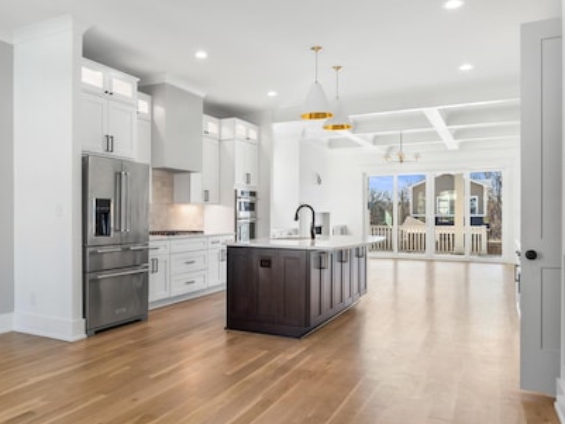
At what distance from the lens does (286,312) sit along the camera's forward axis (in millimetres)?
4533

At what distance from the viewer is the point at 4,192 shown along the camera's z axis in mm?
4540

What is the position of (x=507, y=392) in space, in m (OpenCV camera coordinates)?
(1.45, 1.17, 3.29)

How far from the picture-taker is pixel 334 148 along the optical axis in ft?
42.8

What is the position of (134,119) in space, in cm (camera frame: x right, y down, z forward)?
(-170, -106, 533)

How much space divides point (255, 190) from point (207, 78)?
7.91ft

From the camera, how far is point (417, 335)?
4.71 meters

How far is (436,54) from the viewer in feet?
18.3

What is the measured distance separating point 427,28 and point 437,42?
454 mm

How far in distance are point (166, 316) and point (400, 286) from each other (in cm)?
403

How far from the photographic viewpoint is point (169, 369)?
351cm

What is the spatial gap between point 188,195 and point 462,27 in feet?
13.2

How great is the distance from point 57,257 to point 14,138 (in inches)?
52.5

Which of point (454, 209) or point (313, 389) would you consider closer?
point (313, 389)

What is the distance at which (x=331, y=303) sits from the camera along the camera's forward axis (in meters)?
5.11

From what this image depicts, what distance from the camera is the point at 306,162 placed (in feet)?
38.4

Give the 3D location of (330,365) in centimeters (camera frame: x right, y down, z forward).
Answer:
(35, 117, 372)

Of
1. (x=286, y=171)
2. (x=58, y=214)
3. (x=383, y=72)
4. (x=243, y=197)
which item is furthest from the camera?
(x=286, y=171)

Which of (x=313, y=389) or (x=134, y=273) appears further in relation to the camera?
(x=134, y=273)

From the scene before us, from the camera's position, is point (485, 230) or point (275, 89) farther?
point (485, 230)

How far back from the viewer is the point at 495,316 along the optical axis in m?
5.73

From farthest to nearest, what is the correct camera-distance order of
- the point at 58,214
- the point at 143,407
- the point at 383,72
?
the point at 383,72 → the point at 58,214 → the point at 143,407

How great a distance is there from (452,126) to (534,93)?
5751 millimetres
